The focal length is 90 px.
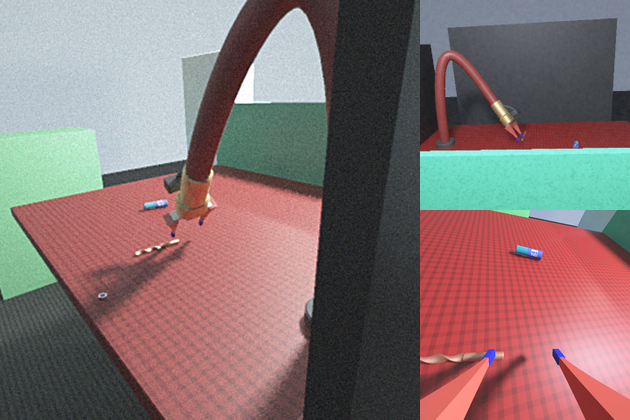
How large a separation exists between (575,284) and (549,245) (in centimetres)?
19.7

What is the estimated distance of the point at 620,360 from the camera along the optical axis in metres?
0.15

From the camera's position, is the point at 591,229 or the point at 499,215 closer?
the point at 499,215

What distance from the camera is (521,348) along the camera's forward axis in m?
0.13

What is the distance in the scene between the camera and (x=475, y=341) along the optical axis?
12.6cm

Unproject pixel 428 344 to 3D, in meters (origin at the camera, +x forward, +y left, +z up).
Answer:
(0.114, 0.119, -0.037)

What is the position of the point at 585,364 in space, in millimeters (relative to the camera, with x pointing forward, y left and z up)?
(136, -89, -73)

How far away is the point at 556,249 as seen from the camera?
0.32 m

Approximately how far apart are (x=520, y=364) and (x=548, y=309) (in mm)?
105

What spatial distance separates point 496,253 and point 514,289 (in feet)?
0.43

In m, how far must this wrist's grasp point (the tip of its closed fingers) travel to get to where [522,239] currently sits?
0.36

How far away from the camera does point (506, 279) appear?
19.8cm

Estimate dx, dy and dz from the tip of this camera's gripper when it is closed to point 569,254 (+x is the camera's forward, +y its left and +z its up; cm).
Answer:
(21.2, -15.3, 24.7)

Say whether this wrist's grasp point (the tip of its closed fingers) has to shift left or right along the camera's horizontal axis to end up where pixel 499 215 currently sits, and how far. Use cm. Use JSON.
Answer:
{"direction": "left", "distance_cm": 10.6}

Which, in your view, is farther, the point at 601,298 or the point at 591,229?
the point at 591,229

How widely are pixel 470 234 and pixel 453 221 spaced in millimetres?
91

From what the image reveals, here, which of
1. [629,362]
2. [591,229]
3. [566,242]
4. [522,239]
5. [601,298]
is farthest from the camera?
[591,229]

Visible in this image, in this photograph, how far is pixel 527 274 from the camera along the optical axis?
21.9 cm

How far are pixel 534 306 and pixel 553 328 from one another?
0.171ft

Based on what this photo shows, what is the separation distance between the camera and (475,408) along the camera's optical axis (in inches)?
3.70

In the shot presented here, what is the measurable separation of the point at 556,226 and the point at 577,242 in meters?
0.16

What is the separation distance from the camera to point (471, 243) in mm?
243

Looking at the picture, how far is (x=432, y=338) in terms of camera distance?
0.12m

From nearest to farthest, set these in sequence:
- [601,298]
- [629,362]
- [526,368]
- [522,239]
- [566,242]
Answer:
[526,368], [629,362], [601,298], [522,239], [566,242]

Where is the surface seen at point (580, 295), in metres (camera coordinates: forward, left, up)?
(0.216, -0.130, 0.046)

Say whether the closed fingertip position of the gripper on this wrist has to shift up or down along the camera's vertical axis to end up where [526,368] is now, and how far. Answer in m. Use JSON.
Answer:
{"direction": "down", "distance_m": 0.027}

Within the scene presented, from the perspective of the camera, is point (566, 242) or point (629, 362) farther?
point (566, 242)
